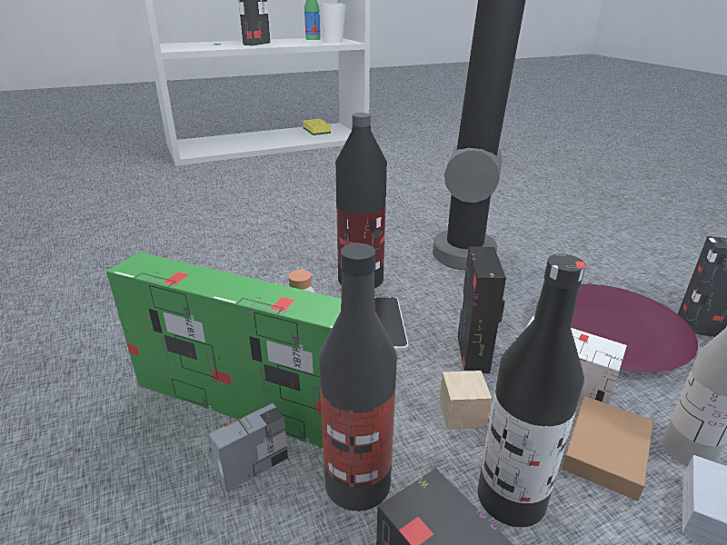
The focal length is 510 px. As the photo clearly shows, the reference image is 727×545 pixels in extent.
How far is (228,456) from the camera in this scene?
555mm

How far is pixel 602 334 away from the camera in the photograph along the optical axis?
0.831 m

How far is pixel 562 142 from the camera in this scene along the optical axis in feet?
5.976

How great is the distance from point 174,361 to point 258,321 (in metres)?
0.173

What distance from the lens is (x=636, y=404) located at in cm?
70.0

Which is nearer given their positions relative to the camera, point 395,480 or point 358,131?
point 395,480

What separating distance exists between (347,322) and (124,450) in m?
0.369

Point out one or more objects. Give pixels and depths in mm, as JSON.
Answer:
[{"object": "cube", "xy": [464, 400], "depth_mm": 635}, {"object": "box", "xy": [481, 308], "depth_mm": 696}]

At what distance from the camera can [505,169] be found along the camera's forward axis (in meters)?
1.558

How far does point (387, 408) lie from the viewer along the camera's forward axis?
0.499 m

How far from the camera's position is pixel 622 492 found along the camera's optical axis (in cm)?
57.6

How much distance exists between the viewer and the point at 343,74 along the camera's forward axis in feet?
6.055

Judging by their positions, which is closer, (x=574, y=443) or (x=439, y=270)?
(x=574, y=443)

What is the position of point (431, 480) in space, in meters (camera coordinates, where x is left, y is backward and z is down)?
(-0.068, -0.514, 0.210)

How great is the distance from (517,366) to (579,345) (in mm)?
270

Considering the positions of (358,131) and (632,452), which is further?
(358,131)

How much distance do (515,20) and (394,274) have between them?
1.587ft

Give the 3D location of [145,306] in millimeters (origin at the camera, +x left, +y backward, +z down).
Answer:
(270, -634, 42)
